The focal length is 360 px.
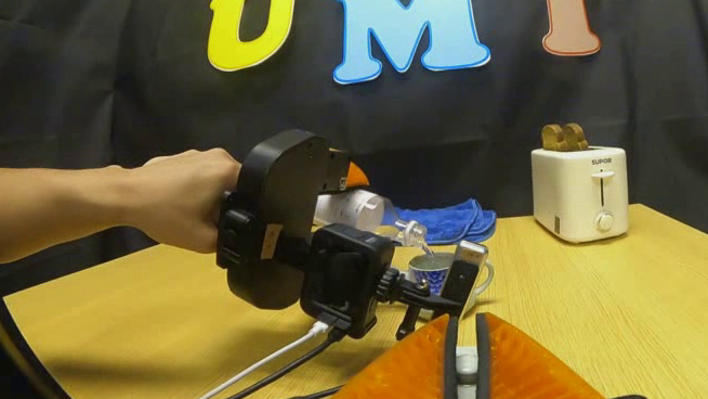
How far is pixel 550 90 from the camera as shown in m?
0.620

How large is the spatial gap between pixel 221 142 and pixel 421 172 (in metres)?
0.524

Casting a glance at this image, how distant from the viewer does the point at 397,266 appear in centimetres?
53.9

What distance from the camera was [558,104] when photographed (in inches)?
24.46

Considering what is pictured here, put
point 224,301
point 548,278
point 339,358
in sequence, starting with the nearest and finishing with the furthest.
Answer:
point 339,358, point 548,278, point 224,301

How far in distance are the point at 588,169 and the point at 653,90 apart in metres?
0.399

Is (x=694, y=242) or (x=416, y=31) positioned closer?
(x=694, y=242)

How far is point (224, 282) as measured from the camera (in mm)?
548

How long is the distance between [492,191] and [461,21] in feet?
1.461

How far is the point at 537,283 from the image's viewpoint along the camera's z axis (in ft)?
1.209

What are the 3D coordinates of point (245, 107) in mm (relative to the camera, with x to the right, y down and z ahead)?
(-290, -247, 822)

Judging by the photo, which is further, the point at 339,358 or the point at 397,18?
the point at 397,18

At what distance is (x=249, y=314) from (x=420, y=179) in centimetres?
49.1

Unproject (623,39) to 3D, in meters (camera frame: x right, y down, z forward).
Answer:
(0.601, -0.429, 0.535)

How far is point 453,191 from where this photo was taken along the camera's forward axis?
0.729 metres

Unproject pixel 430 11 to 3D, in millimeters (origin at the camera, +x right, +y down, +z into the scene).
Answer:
(145, -483, 662)

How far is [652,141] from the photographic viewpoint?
1.771 feet

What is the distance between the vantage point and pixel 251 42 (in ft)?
2.575

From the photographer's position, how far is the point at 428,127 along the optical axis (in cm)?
71.0

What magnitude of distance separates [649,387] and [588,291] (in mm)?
188

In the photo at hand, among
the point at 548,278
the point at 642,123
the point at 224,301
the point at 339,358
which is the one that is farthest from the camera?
the point at 642,123

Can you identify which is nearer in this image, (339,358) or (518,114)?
(339,358)

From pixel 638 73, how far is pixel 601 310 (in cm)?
67.0
